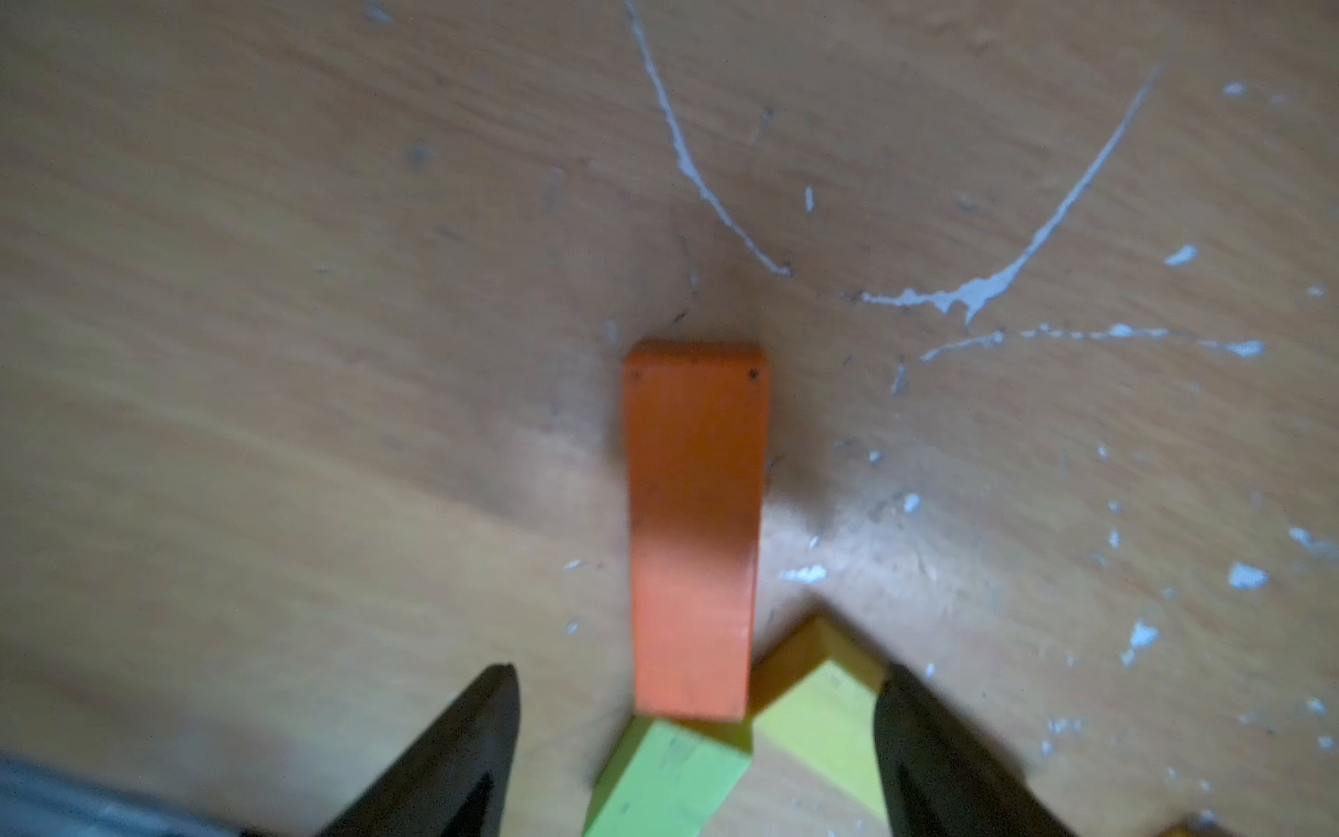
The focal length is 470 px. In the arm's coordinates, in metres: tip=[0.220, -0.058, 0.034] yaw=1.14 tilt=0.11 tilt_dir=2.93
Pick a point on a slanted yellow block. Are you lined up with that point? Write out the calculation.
Slanted yellow block: at (819, 703)
Spot straight below the gripper: (687, 631)
Offset right in the picture ≈ 0.033 m
Offset up in the picture ≈ -0.024 m
Picture right, in the arm's axes = (cos(yaw), sin(yaw)) = (cos(1.14), sin(1.14)) = (0.418, 0.909)
Picture up, in the arm's axes = (-sin(yaw), cos(yaw)) = (-0.909, 0.418)
Move = offset right × picture right + offset up × picture up = 0.033 × (0.418, 0.909) + (-0.024) × (-0.909, 0.418) = (0.036, 0.020) m
Goal = tip + move = (0.220, -0.058) + (0.036, 0.020) = (0.256, -0.038) m
Distance to move = √(0.036² + 0.020²) = 0.041 m
Lined up (within 0.02 m)? 0.041 ≥ 0.02, so no
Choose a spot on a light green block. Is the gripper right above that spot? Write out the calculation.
Light green block: at (665, 780)
Spot straight below the gripper: (687, 631)
Offset right in the picture ≈ -0.006 m
Offset up in the picture ≈ -0.051 m
Picture right, in the arm's axes = (cos(yaw), sin(yaw)) = (cos(1.14), sin(1.14)) = (0.418, 0.909)
Picture up, in the arm's axes = (-sin(yaw), cos(yaw)) = (-0.909, 0.418)
Move = offset right × picture right + offset up × picture up = -0.006 × (0.418, 0.909) + (-0.051) × (-0.909, 0.418) = (0.044, -0.027) m
Goal = tip + move = (0.220, -0.058) + (0.044, -0.027) = (0.264, -0.085) m
Distance to move = √(0.044² + (-0.027)²) = 0.052 m
Lined up (within 0.02 m)? 0.052 ≥ 0.02, so no
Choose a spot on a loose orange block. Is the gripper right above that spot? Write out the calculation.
Loose orange block: at (692, 523)
Spot straight below the gripper: (687, 631)
Offset right in the picture ≈ 0.001 m
Offset up in the picture ≈ 0.027 m
Picture right, in the arm's axes = (cos(yaw), sin(yaw)) = (cos(1.14), sin(1.14)) = (0.418, 0.909)
Picture up, in the arm's axes = (-sin(yaw), cos(yaw)) = (-0.909, 0.418)
Move = offset right × picture right + offset up × picture up = 0.001 × (0.418, 0.909) + 0.027 × (-0.909, 0.418) = (-0.024, 0.012) m
Goal = tip + move = (0.220, -0.058) + (-0.024, 0.012) = (0.196, -0.046) m
Distance to move = √((-0.024)² + 0.012²) = 0.027 m
Lined up (within 0.02 m)? 0.027 ≥ 0.02, so no
